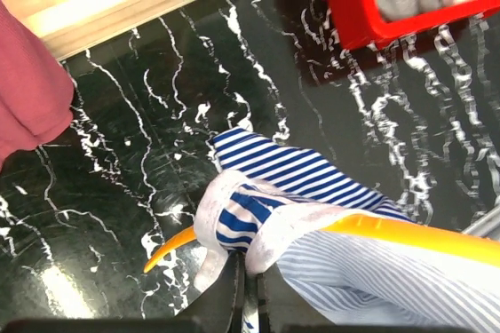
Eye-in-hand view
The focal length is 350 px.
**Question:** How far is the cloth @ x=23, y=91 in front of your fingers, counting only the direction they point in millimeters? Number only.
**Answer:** 160

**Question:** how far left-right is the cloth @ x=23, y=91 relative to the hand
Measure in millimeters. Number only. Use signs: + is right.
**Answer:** -180

